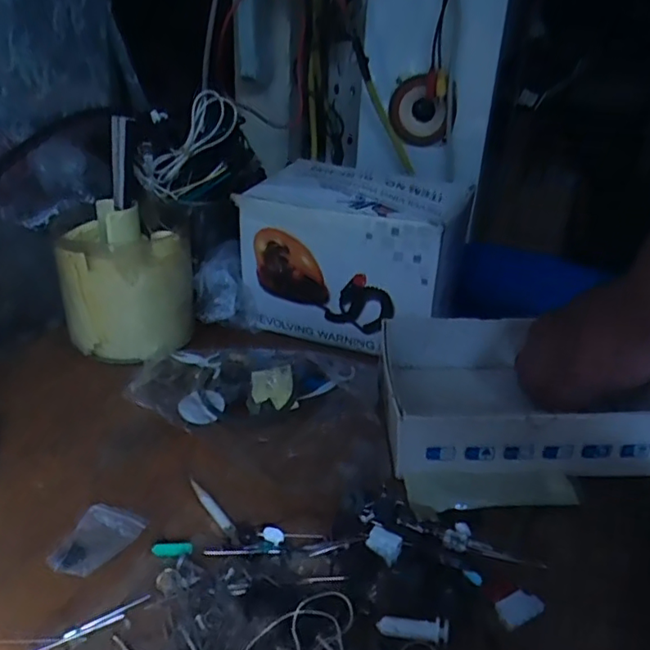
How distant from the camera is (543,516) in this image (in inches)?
15.53

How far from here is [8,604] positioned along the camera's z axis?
327 mm

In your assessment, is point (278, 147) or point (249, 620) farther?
point (278, 147)

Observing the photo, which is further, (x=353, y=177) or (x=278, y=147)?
(x=278, y=147)

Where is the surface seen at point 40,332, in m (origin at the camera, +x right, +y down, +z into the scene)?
(-0.289, 0.008, 0.589)

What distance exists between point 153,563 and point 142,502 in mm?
52

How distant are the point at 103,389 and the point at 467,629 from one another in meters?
0.358

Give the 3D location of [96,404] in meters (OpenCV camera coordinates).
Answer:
(-0.194, 0.068, 0.491)

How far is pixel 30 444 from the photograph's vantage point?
443 millimetres

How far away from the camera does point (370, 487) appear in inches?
15.99

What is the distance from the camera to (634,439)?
41.5cm

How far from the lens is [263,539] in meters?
0.373

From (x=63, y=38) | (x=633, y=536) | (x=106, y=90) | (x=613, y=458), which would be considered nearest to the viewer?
(x=633, y=536)

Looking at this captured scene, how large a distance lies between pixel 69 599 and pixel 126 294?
0.265 m

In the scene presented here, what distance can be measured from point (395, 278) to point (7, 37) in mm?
496

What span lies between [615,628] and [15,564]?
35.0 centimetres

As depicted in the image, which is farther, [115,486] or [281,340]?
[281,340]

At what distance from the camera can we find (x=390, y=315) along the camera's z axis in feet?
1.817

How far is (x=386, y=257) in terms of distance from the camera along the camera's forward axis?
1.707 feet

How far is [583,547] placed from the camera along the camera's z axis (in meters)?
0.375

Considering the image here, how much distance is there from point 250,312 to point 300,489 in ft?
0.819

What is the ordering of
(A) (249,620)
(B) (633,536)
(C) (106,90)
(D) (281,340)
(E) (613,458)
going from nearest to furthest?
(A) (249,620) < (B) (633,536) < (E) (613,458) < (D) (281,340) < (C) (106,90)

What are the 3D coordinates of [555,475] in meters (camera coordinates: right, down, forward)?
(0.167, 0.109, 0.421)
